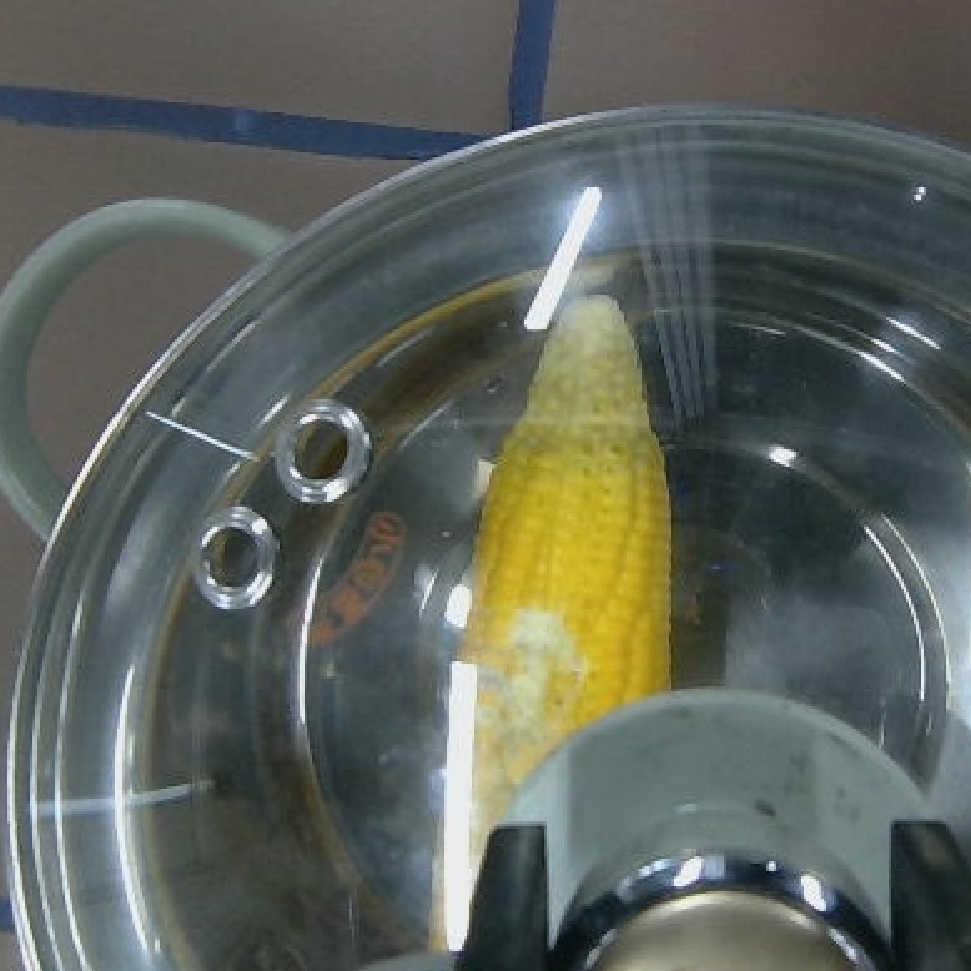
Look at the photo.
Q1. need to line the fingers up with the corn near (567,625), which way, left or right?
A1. left

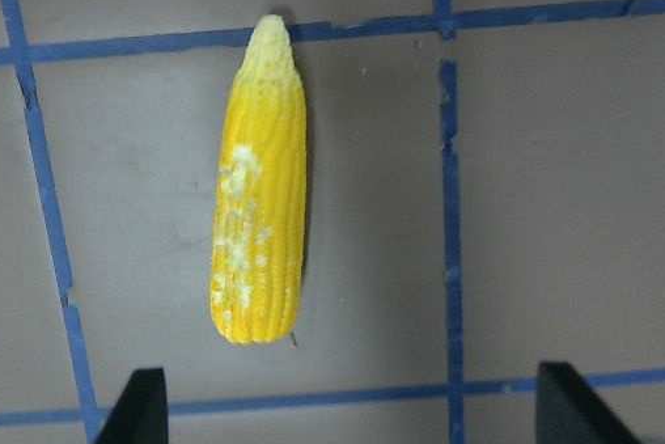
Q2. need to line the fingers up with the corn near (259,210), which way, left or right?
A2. left

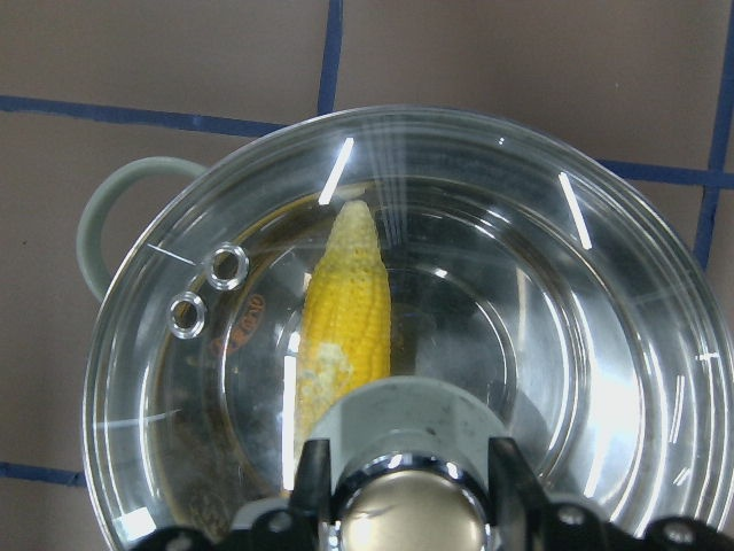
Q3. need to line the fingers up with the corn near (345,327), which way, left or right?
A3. left

